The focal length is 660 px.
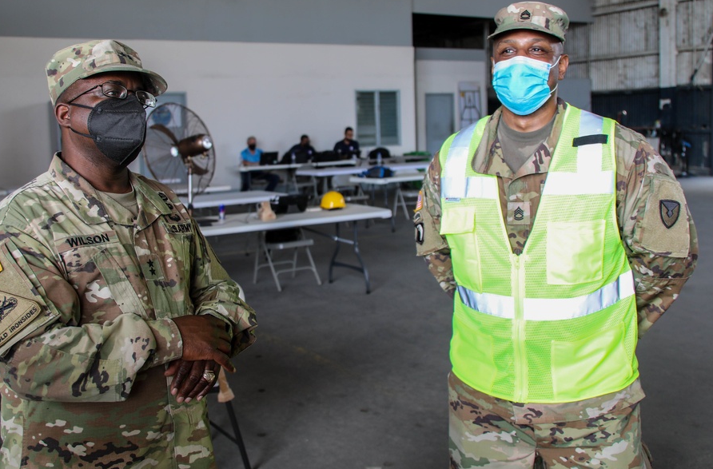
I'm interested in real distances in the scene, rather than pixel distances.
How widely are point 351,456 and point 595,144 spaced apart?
1.93 m

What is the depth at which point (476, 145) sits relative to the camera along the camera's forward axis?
1.84 m

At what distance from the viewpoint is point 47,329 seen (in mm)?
1279

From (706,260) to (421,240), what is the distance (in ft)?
18.7

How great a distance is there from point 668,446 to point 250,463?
74.8 inches

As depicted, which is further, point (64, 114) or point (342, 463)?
point (342, 463)

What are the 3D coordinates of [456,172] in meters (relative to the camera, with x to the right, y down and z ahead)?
(0.28, -0.17, 1.83)

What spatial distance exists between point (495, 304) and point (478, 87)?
56.0 ft

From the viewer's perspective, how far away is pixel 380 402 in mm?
3579

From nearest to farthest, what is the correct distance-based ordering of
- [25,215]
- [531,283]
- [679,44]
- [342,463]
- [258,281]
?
[25,215] → [531,283] → [342,463] → [258,281] → [679,44]

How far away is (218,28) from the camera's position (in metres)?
13.6

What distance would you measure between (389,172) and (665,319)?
5265mm

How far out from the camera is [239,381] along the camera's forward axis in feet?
13.1

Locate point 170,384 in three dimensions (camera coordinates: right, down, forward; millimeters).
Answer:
(-425, 344, 1491)

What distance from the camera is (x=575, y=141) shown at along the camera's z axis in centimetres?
170

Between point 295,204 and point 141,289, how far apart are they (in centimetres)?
468

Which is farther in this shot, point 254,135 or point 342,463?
point 254,135

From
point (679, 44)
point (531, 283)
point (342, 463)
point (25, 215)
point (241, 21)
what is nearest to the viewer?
point (25, 215)

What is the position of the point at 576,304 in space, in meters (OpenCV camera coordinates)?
(0.55, 0.17, 1.66)

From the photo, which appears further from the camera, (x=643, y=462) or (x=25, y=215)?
(x=643, y=462)

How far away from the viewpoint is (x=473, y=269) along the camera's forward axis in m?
1.77

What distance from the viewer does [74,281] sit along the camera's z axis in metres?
1.38

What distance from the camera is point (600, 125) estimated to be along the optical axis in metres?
1.71
